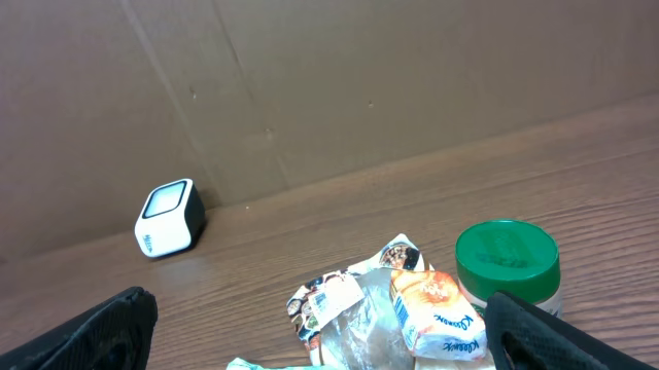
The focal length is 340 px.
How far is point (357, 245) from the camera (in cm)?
42.9
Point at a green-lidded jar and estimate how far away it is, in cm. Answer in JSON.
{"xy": [507, 251], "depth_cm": 22.9}
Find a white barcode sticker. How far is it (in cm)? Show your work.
Pixel: (340, 293)
Endpoints: (313, 312), (356, 281)
Apparent size = sqrt((356 - 313)^2 + (312 - 281)^2) = 53 px
Actual size ≈ 4.9 cm
Depth = focal length * actual size / apparent size = 340 * 4.9 / 53 = 31.4 cm
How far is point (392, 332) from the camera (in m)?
0.258
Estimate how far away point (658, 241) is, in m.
0.295
